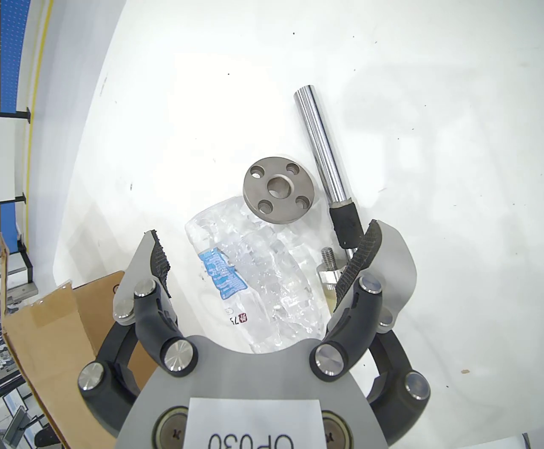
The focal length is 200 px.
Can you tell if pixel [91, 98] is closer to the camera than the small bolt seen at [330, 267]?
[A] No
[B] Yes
A
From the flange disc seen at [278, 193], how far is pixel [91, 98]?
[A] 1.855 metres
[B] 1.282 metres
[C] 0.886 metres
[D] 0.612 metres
A
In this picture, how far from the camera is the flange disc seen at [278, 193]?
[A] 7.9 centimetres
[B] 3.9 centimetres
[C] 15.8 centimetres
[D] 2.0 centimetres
C
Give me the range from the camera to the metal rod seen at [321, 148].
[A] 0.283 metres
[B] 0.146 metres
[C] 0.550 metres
B
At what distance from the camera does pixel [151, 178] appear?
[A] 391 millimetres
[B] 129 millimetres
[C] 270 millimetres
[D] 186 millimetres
C
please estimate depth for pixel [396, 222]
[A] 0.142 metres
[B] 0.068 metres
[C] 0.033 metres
A
